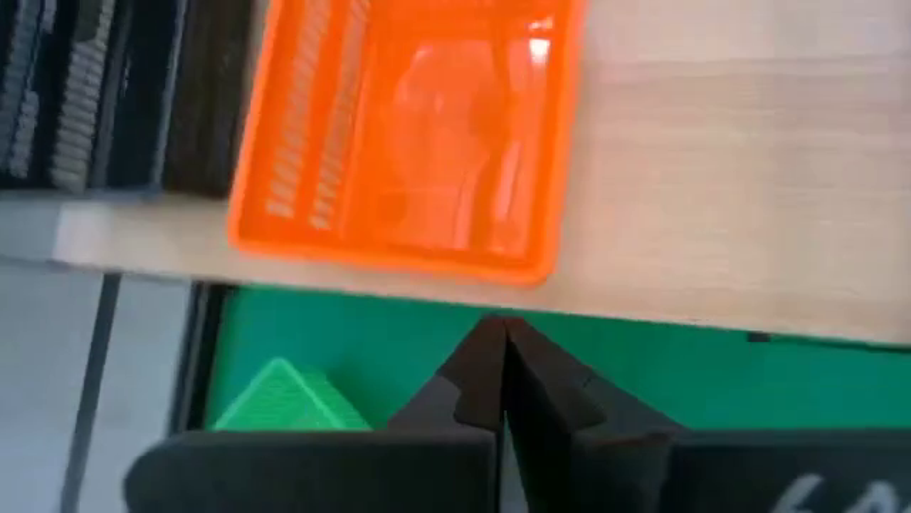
For reaching the green basket seen at (289, 401), does the orange basket seen at (403, 164) go up or down in the picture?

down

would sliding the green basket seen at (289, 401) to the right take it further from the gripper? (Y/N)

N

Looking at the image, are the gripper's fingertips to the left or to the right of the orange basket seen at (403, 164)?

right

Looking at the orange basket seen at (403, 164), would the green basket seen at (289, 401) have to come closer to the camera or go farther from it to end up there?

closer

